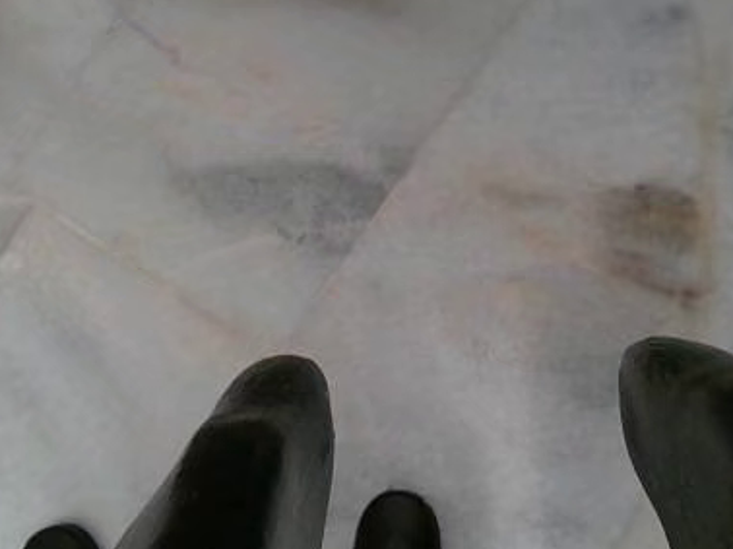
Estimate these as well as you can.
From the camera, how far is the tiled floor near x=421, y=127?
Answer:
The camera is 72.1 cm from the tiled floor near x=421, y=127.
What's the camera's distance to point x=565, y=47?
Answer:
About 72.3 cm.
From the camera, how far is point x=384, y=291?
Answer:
It's 69.4 cm away.
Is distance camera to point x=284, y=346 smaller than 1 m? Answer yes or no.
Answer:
yes
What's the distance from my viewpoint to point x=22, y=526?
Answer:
Around 68.5 cm.
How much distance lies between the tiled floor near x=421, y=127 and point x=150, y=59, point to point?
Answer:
approx 27.2 cm
